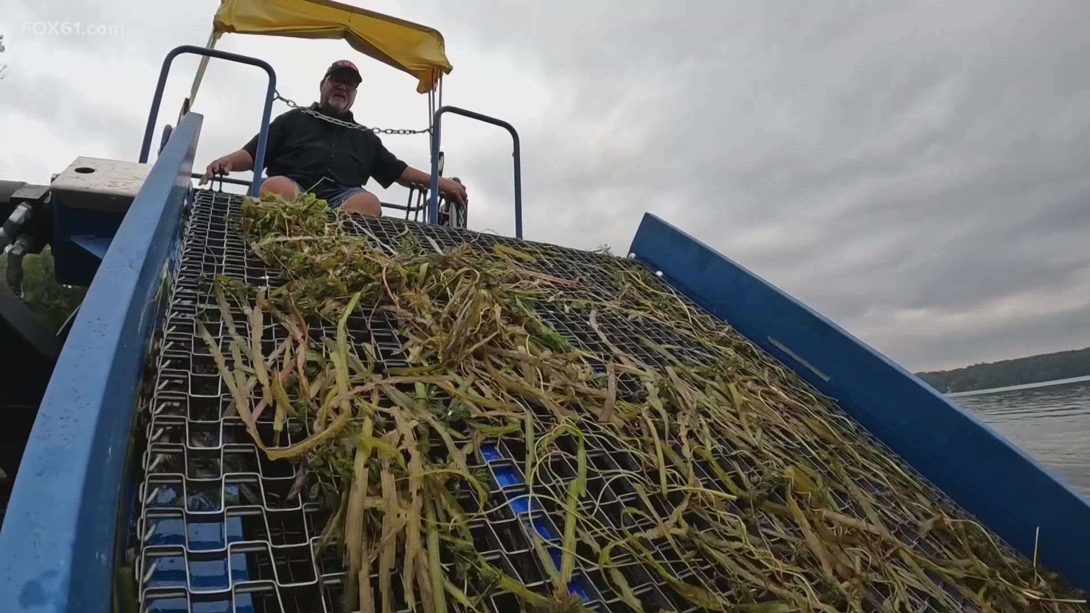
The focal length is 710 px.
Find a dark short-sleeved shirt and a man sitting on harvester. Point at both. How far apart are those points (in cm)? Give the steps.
Dark short-sleeved shirt: at (325, 153), depth ≈ 329.6 cm
Man sitting on harvester: at (328, 152), depth ≈ 330.9 cm
Offset across the image ≈ 1.4 cm
Depth offset = 330.9 − 329.6 = 1.3 cm
Straight-line distance = √(offset across the image² + depth offset²) = √(1.4² + 1.3²) = 1.9 cm
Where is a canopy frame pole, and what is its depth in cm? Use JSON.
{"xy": [197, 76], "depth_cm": 338.1}
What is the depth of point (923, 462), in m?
1.998
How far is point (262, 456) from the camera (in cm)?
137.1
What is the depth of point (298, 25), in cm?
375.1
